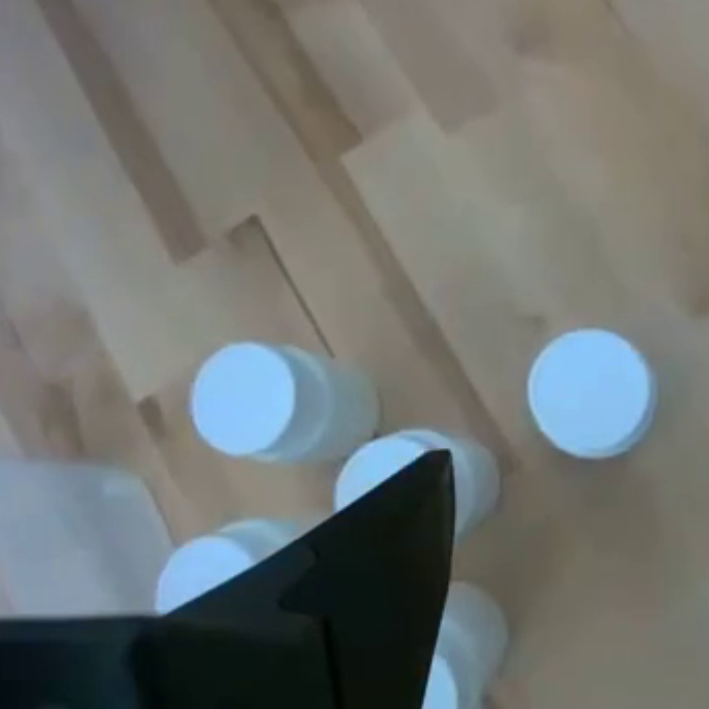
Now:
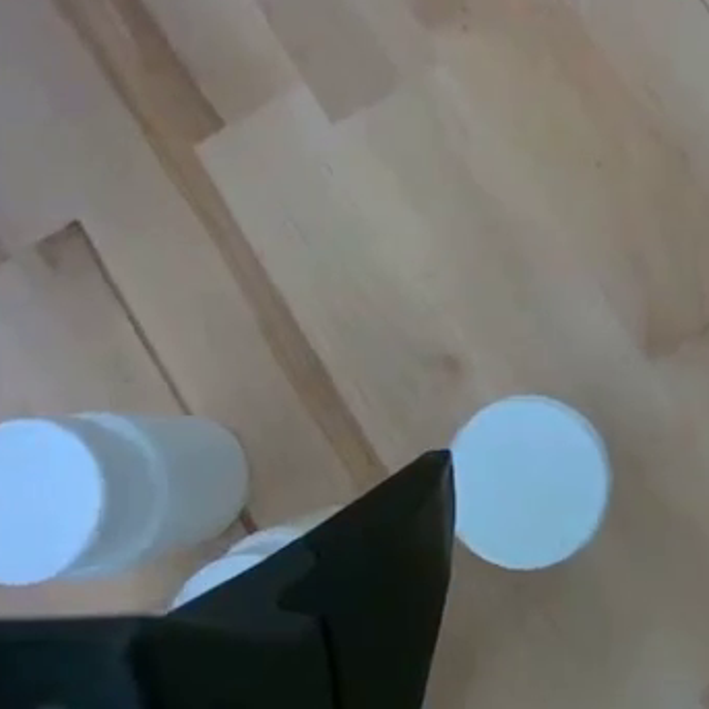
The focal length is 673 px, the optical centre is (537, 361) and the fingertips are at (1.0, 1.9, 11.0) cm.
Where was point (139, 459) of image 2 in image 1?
[314, 379]
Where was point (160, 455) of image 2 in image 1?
[326, 377]
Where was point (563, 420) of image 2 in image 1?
[618, 348]
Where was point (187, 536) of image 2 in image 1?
[338, 441]
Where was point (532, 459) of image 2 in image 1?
[592, 373]
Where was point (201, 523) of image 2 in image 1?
[348, 433]
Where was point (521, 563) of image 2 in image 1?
[586, 447]
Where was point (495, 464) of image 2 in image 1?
[566, 376]
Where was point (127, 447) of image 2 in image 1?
[307, 369]
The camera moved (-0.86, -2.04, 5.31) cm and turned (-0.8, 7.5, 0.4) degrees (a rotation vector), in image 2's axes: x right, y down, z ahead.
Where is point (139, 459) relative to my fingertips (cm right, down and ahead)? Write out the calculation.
Same point in image 1: (314, 379)
Lens distortion: small
Without the rotation = (314, 379) rotated by (0.8, -7.5, -0.4) degrees = (211, 372)
Parallax in y = 372 - 459 = -87 px
Pixels from centre = 372 - 361 = 11 px
Depth = (focal length * move down - pixels from centre * move ahead) / parallax = (673 * (-2.04) - 11 * 5.31) / (-87) = (-1372.92 - 58.41) / (-87) = -1431.33 / (-87) = 16.5 cm
Right of the camera = (x - centre x) * depth / focal length = (139 - 537) * 16.5 / 673 = -9.8 cm
Down from the camera = (y - centre y) * depth / focal length = (459 - 361) * 16.5 / 673 = 2.4 cm
From the fingertips = (right, down, depth) - fingertips = (-9.8, 2.4, 16.5) - (1.0, 1.9, 11.0) = (-10.8, 0.5, 5.5) cm
Between the fingers? no
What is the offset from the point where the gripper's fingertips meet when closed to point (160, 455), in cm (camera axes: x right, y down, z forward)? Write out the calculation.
Same point in image 1: (326, 377)
Lens distortion: small
Without the rotation = (326, 377) rotated by (0.8, -7.5, -0.4) degrees = (225, 370)
Parallax in y = 370 - 455 = -85 px
Pixels from centre = 370 - 361 = 9 px
Depth = (focal length * move down - pixels from centre * move ahead) / parallax = (673 * (-2.04) - 9 * 5.31) / (-85) = (-1372.92 - 47.79) / (-85) = -1420.71 / (-85) = 16.7 cm
Right of the camera ≈ -9.5 cm
Down from the camera ≈ 2.4 cm
From the fingertips = (right, down, depth) - fingertips = (-9.5, 2.4, 16.7) - (1.0, 1.9, 11.0) = (-10.5, 0.5, 5.7) cm
Between the fingers? no
